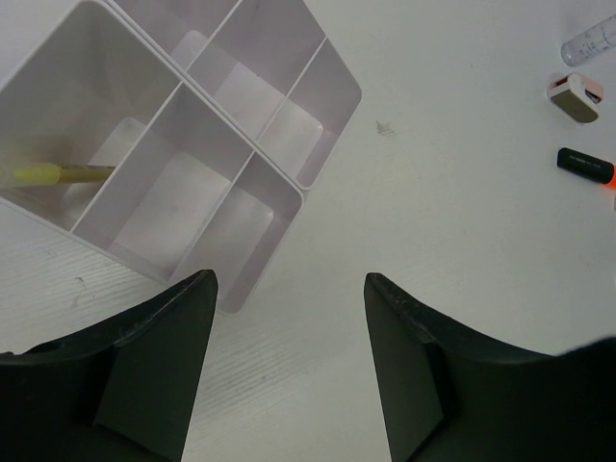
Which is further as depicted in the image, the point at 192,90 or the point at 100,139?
the point at 100,139

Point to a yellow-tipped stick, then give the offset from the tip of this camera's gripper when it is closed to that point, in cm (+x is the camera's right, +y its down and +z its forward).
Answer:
(39, 175), offset (-12.5, -4.7, 3.5)

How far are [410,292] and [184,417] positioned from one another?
28.2cm

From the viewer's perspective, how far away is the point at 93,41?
0.180 m

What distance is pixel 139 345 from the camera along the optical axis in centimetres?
8.2

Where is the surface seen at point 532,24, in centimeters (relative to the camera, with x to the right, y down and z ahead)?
(27.2, -25.3, 44.3)

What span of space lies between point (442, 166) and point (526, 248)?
13.9 cm

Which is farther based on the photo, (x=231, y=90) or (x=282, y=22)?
(x=231, y=90)

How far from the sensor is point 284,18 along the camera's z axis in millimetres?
248

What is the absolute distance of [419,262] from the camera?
0.365m

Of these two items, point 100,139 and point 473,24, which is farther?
point 473,24

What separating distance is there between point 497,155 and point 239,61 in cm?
28.8

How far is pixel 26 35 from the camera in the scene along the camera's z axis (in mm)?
268

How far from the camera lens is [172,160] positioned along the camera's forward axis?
29.0 centimetres

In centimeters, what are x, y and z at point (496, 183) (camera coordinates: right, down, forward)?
(20.8, -5.8, 40.5)

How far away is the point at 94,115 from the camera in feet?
0.774

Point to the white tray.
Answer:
[256, 149]

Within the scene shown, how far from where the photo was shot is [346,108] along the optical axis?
294 millimetres

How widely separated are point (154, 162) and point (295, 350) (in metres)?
0.186
